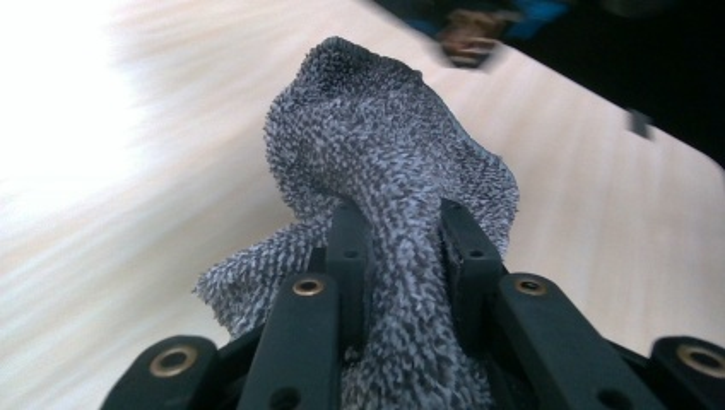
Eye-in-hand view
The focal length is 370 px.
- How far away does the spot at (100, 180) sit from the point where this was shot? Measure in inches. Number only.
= 6.6
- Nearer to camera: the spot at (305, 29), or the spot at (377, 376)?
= spot at (377, 376)
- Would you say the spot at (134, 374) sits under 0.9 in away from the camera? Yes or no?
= no
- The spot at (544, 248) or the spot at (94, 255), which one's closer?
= spot at (94, 255)
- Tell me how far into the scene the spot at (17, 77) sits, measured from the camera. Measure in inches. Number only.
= 7.5
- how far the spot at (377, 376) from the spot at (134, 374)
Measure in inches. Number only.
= 1.6
